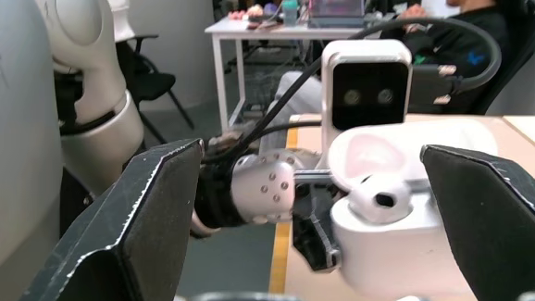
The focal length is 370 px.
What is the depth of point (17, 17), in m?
0.176
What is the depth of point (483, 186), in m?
0.077
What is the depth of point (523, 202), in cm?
6.6
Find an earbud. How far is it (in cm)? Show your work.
Location: (379, 200)
Opposite edges: (348, 199), (410, 199)
Size in pixels = 410 - 348 = 62 px
Actual size ≈ 2.4 cm
Distance from the camera = focal length × actual size / size in pixels = 370 × 2.4 / 62 = 14.3 cm
